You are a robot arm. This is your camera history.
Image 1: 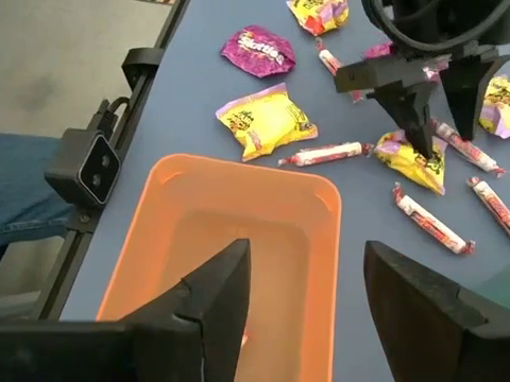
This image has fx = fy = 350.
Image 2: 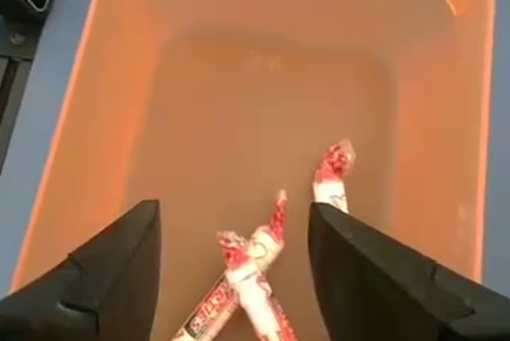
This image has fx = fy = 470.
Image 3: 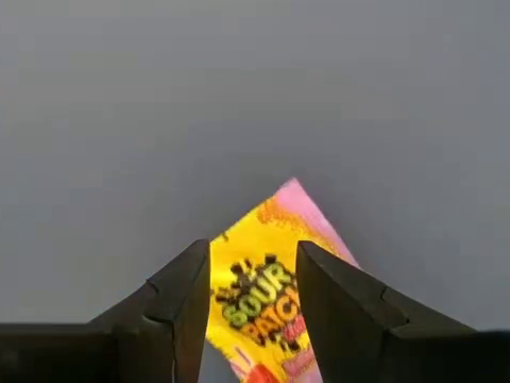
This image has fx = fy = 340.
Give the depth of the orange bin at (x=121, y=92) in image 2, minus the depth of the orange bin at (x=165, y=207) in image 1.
-6.3 cm
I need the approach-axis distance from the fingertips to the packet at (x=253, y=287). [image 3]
approx. 2.1 cm
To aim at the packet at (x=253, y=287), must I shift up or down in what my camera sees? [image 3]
down
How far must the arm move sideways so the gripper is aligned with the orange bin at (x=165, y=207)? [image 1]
left 9.4 cm
